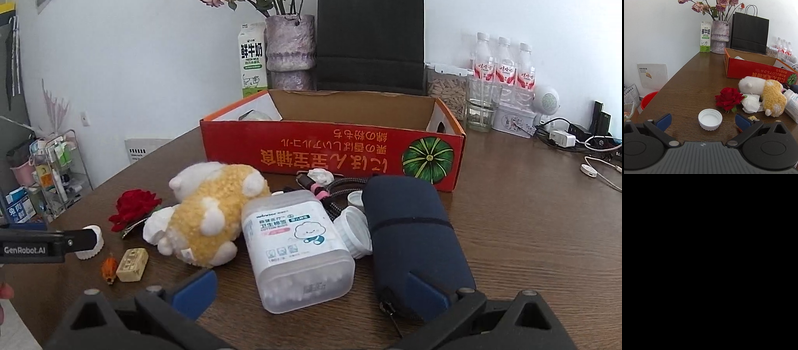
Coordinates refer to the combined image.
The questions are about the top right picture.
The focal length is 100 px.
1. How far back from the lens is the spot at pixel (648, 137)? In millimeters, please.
55
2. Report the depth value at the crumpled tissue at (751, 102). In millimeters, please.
197
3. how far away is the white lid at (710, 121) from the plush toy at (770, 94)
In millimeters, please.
138
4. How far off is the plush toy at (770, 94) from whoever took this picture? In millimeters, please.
189
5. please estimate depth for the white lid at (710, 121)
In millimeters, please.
164
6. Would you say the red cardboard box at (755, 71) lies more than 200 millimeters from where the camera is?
yes
